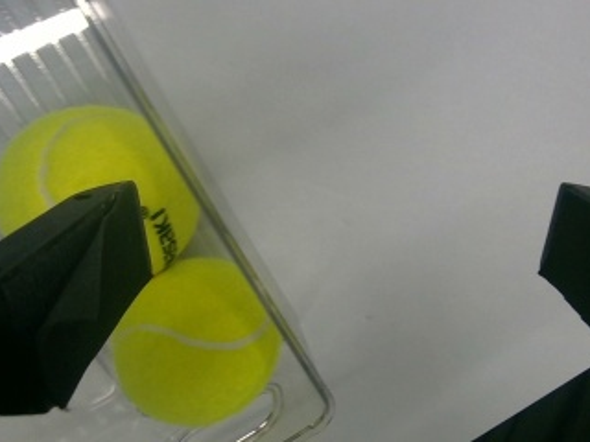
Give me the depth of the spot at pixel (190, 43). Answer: 18.5cm
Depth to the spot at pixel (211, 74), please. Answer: 18.8cm
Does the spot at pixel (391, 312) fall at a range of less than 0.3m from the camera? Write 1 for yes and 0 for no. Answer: 1
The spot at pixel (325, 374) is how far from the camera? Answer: 22.3cm
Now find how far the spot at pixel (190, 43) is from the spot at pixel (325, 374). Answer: 18.3cm
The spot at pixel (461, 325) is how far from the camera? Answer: 23.0cm
